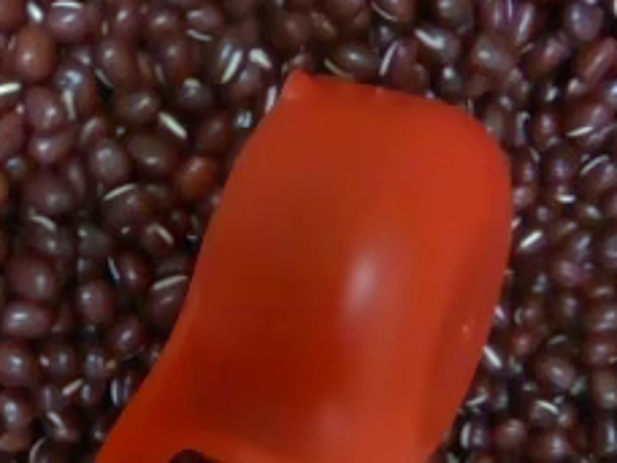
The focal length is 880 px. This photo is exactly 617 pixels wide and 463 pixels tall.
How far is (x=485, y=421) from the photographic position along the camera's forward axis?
0.160 meters

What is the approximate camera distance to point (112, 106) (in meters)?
0.139

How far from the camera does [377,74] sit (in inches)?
5.91

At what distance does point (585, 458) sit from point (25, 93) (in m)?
0.113

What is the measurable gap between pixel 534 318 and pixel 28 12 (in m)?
0.098

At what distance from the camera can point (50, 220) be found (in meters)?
0.136

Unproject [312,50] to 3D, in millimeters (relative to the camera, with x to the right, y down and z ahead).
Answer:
(0, -29, 147)

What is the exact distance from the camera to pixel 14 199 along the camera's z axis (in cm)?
13.6

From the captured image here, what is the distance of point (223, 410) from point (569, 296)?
0.072 meters

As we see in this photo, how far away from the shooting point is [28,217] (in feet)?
0.445

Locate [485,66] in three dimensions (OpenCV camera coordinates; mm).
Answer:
(26, -26, 152)

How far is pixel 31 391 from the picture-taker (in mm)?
133

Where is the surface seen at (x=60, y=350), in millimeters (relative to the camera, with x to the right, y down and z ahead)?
(-39, 19, 134)

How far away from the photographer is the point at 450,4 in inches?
5.93

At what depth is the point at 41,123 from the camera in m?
0.134

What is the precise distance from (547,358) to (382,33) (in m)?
0.061
